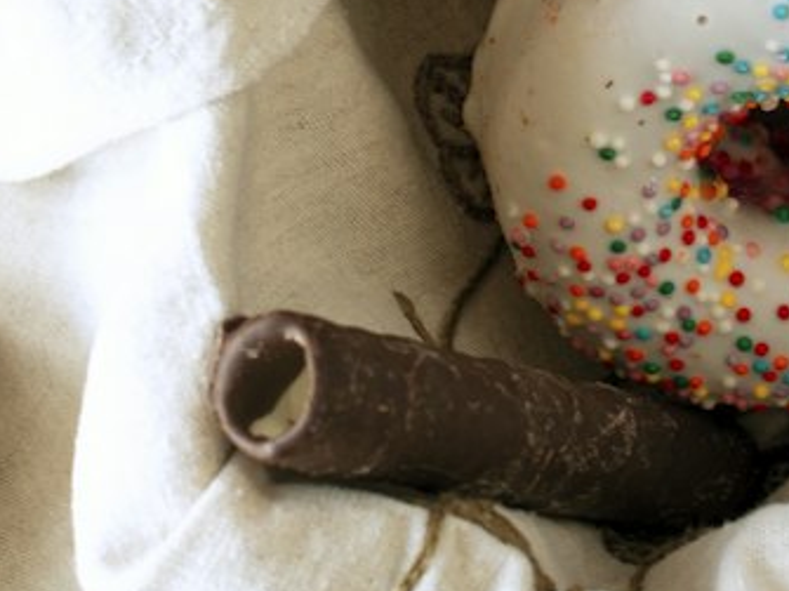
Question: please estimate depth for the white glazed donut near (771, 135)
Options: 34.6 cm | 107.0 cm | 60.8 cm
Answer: 60.8 cm

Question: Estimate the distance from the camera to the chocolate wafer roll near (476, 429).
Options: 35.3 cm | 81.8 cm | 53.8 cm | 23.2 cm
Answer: 53.8 cm

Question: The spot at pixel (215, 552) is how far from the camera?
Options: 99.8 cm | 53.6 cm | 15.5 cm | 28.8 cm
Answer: 53.6 cm

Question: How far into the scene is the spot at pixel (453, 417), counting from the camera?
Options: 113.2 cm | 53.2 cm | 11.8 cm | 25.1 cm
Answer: 53.2 cm

